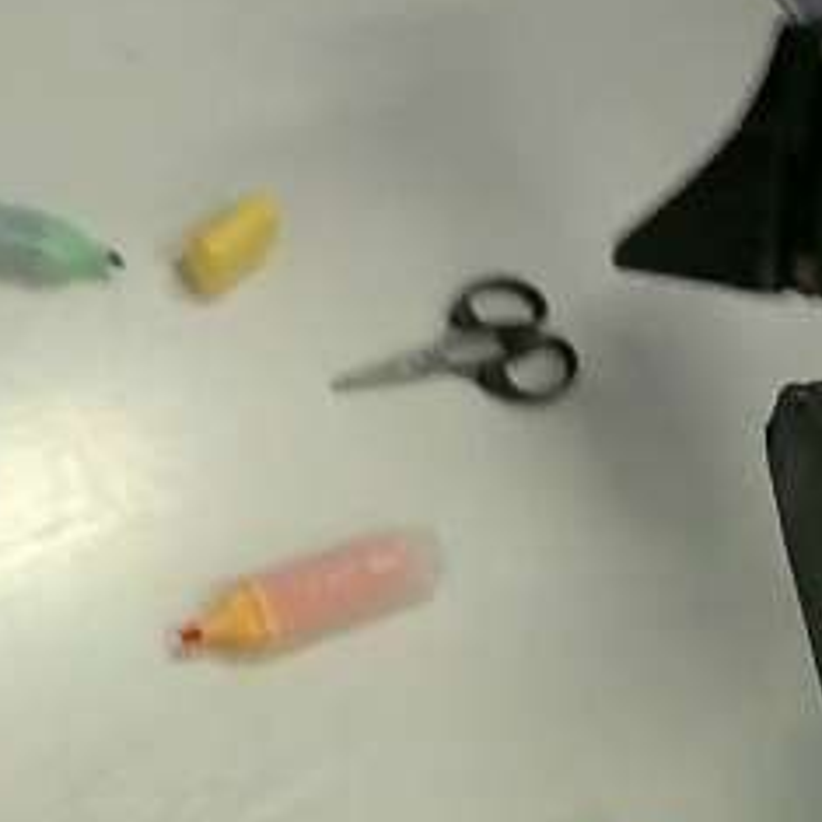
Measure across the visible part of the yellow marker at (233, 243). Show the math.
True size ~ 4.5 cm
Endpoints: (186, 279), (278, 210)
Apparent size = sqrt((278 - 186)**2 + (279 - 210)**2) = 115 px
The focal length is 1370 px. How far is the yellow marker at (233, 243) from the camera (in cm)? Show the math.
Distance = focal length * true size / apparent size = 1370 * 4.5 / 115 = 53.6 cm
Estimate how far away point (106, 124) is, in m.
0.534
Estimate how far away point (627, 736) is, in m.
0.500
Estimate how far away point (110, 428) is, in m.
0.463
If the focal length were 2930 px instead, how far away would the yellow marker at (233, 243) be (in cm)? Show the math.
Distance = focal length * true size / apparent size = 2930 * 4.5 / 115 = 114.7 cm
